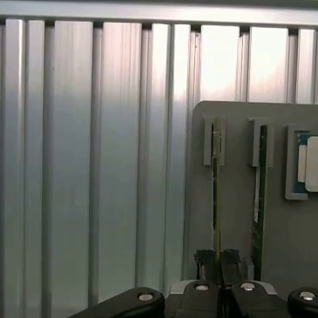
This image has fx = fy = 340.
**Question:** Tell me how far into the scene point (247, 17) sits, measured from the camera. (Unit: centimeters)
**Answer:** 27.1

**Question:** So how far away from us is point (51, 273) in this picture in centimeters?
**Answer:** 30.3

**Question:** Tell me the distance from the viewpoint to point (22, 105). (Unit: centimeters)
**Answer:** 29.9

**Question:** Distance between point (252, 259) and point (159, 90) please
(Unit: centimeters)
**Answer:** 15.6

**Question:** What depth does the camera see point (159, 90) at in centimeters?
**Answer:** 28.4

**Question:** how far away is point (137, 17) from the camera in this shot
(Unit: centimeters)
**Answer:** 28.2

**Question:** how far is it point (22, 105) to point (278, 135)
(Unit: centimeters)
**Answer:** 21.2

